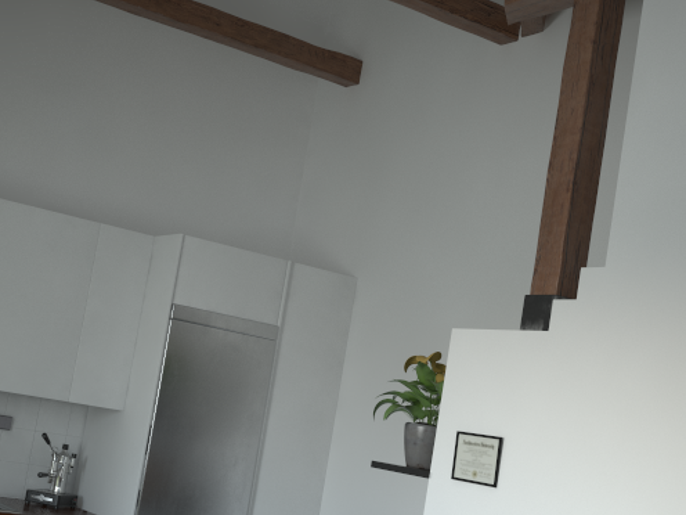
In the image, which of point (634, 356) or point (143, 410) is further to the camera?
point (143, 410)

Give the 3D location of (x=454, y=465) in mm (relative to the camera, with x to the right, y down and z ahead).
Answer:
(419, 785, 4618)

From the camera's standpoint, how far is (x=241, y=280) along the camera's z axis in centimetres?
620

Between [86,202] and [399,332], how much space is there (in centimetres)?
182

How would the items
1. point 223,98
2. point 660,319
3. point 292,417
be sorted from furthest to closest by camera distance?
point 223,98
point 292,417
point 660,319

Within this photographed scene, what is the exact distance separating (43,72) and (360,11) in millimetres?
1882

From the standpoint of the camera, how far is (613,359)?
4.10 metres

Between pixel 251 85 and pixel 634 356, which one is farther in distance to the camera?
pixel 251 85

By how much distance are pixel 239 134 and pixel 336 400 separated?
5.49ft

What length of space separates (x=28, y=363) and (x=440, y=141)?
2325 millimetres

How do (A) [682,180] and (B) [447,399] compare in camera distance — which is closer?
(A) [682,180]

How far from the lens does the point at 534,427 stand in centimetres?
433

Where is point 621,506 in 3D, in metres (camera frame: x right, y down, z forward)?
(0.89, 0.79, 3.93)

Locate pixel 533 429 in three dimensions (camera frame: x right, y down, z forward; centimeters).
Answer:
(67, 61, 433)

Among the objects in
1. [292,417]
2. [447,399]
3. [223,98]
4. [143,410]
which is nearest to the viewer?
[447,399]

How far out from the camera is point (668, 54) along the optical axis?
13.8 feet

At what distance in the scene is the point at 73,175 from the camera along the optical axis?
6509 millimetres

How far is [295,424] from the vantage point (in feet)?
20.8

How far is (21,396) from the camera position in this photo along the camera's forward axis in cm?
630

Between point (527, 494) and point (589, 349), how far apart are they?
1.82 feet

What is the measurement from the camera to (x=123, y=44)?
669 centimetres

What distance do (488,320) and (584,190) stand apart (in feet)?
4.11

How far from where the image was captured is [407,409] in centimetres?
503
